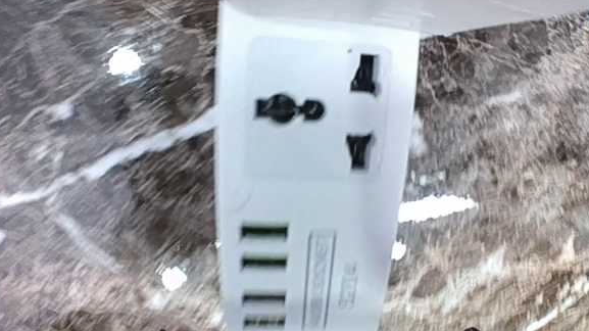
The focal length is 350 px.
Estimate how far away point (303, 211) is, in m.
0.089
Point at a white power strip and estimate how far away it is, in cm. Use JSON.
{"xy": [315, 96], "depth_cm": 8.1}
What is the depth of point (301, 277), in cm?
9.4
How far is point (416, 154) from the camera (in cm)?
12.1
